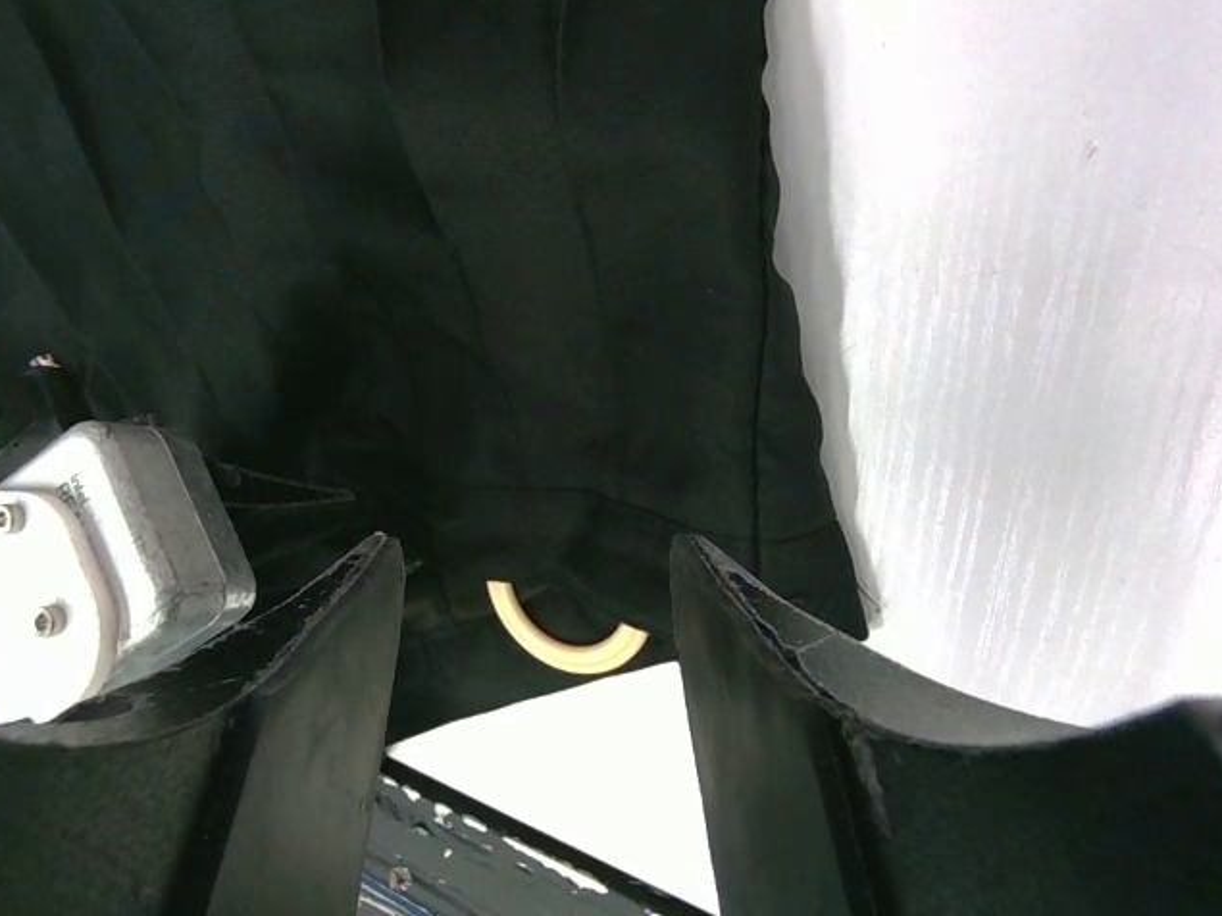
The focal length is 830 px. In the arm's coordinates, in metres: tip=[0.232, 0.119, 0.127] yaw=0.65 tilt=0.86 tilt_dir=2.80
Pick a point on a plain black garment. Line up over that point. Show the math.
Plain black garment: at (368, 224)
Where the gripper would land: (740, 451)
Offset right in the picture ~ -0.120 m
Offset up in the picture ~ 0.066 m
Picture right, in the arm's axes = (cos(yaw), sin(yaw)) = (cos(0.65), sin(0.65)) = (0.796, 0.605)
Picture up, in the arm's axes = (-sin(yaw), cos(yaw)) = (-0.605, 0.796)
Move = offset right * picture right + offset up * picture up = -0.120 * (0.796, 0.605) + 0.066 * (-0.605, 0.796) = (-0.135, -0.020) m
Goal = tip + move = (0.232, 0.119) + (-0.135, -0.020) = (0.097, 0.099) m
Length of the move = sqrt((-0.135)**2 + (-0.020)**2) = 0.136 m
Lined up already (within 0.02 m)? 0.136 >= 0.02, so no
